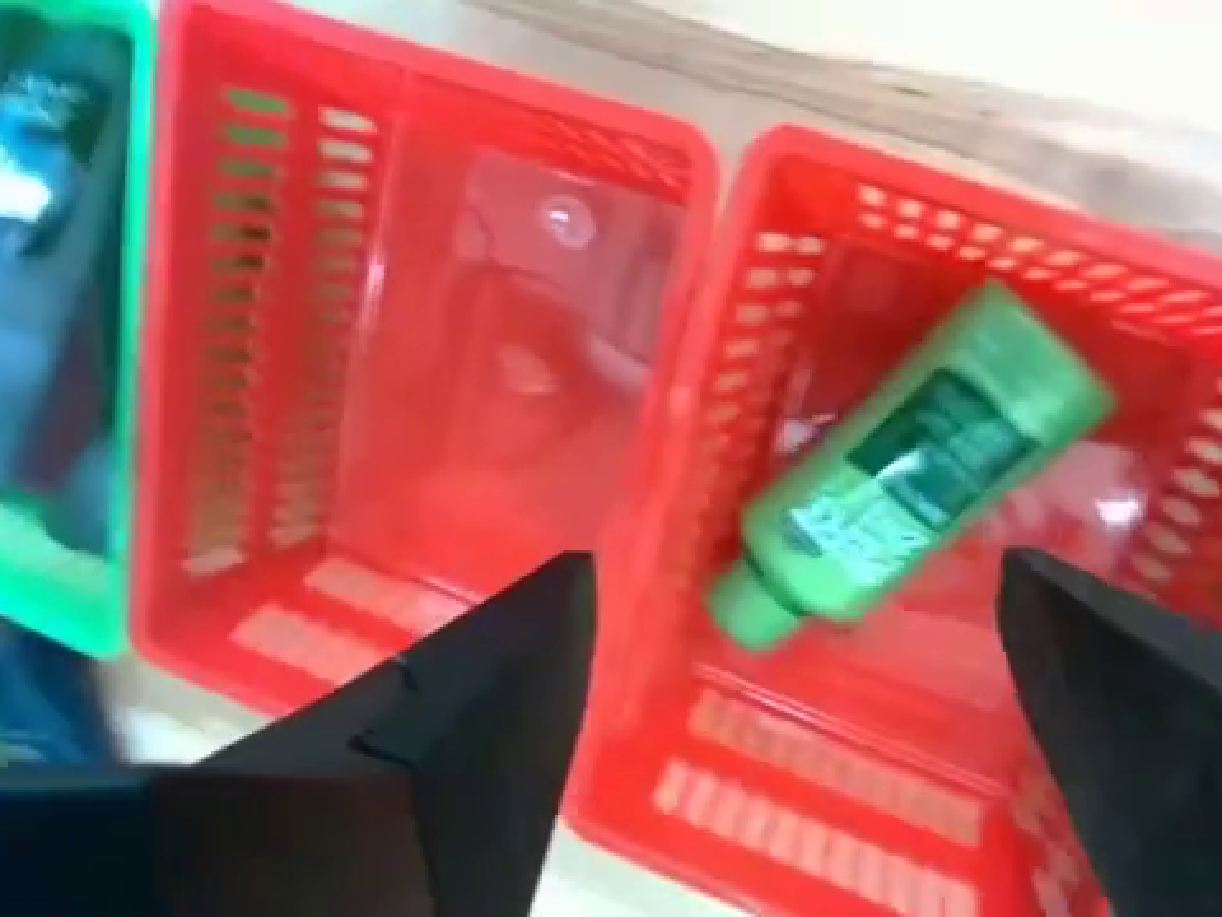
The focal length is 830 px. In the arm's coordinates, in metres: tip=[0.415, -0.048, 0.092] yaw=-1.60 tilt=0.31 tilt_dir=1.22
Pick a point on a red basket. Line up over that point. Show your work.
Red basket: pixel (431, 220)
Spot straight below the gripper: (880, 469)
Offset right in the picture ≈ -0.120 m
Offset up in the picture ≈ 0.050 m
Picture right, in the arm's axes = (cos(yaw), sin(yaw)) = (cos(-1.60), sin(-1.60)) = (-0.029, -1.000)
Picture up, in the arm's axes = (-sin(yaw), cos(yaw)) = (1.000, -0.029)
Move = offset right × picture right + offset up × picture up = -0.120 × (-0.029, -1.000) + 0.050 × (1.000, -0.029) = (0.053, 0.119) m
Goal = tip + move = (0.415, -0.048) + (0.053, 0.119) = (0.468, 0.071) m
Length of the move = √(0.053² + 0.119²) = 0.130 m
Lined up before moving (within 0.02 m)? 0.130 ≥ 0.02, so no
